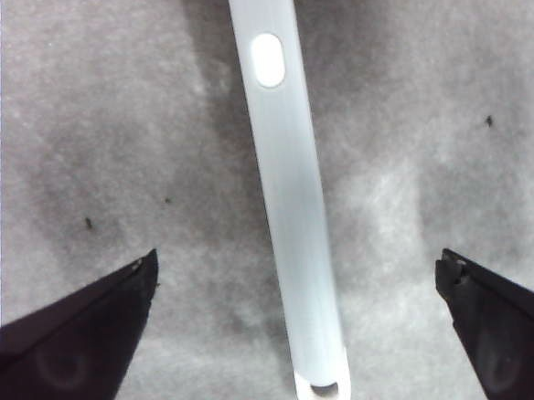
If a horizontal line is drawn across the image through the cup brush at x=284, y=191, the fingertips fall below it.
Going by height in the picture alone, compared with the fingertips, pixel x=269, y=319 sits lower.
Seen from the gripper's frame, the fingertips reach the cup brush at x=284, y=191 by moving 0.5 cm to the left, 2.2 cm up and 0.9 cm forward.
